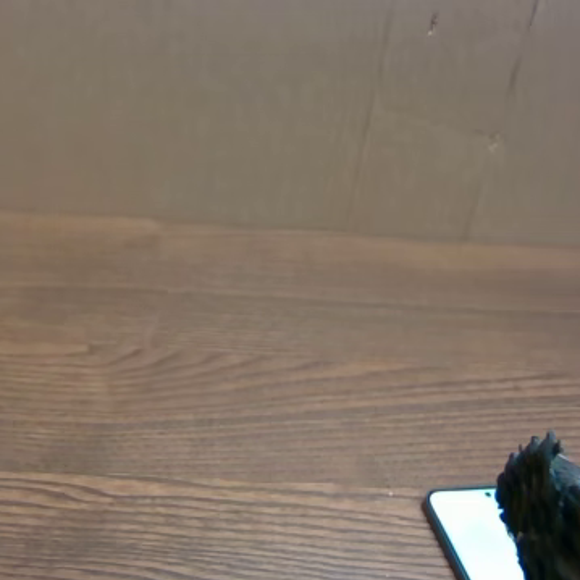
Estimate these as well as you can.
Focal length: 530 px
Input: State the lateral offset of the phone near (462, 509) with respect to the gripper tips. (in inches) Count right as positive.
Output: 5.2
Input: Quick check: fingertips to the phone near (462, 509), along the approach axis, how far in inches?
Output: 5.3
